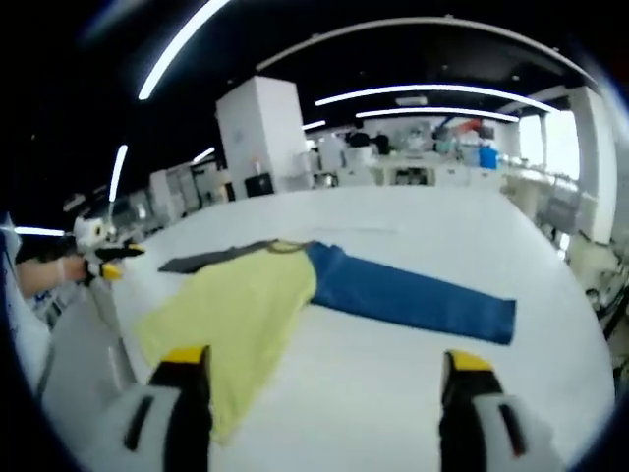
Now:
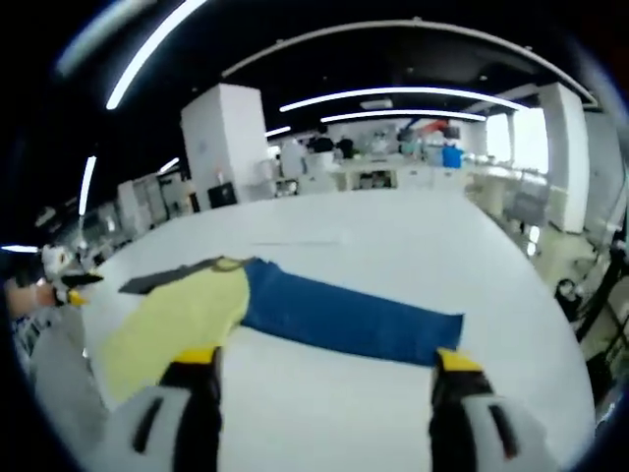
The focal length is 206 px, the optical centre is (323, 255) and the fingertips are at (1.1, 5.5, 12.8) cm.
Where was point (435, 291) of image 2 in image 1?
[490, 279]
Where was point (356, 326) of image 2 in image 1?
[426, 305]
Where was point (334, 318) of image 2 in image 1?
[405, 297]
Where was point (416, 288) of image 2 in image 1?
[473, 275]
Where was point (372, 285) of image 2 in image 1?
[434, 270]
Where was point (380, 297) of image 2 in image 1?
[444, 281]
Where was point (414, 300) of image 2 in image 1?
[473, 285]
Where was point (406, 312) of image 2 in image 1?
[469, 294]
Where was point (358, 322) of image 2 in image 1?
[427, 301]
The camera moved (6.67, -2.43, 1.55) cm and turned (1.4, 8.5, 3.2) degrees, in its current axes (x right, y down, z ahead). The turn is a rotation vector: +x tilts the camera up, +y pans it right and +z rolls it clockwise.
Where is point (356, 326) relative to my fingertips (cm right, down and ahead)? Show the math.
Same point in image 1: (426, 305)
Lens distortion: too large to triangulate
Depth ≈ 25.9 cm
Right of the camera ≈ 4.3 cm
Down from the camera ≈ 9.5 cm
Offset = (right, down, depth) - fingertips = (4.3, 9.5, 25.9) - (1.1, 5.5, 12.8) = (3.2, 4.0, 13.1) cm
If I closed now, would that point be between the fingertips? no
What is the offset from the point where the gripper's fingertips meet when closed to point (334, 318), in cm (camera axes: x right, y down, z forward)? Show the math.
Same point in image 1: (405, 297)
Lens distortion: too large to triangulate
Depth ≈ 28.1 cm
Right of the camera ≈ 1.6 cm
Down from the camera ≈ 8.9 cm
Offset = (right, down, depth) - fingertips = (1.6, 8.9, 28.1) - (1.1, 5.5, 12.8) = (0.5, 3.4, 15.3) cm
If I closed now, would that point be between the fingertips? no
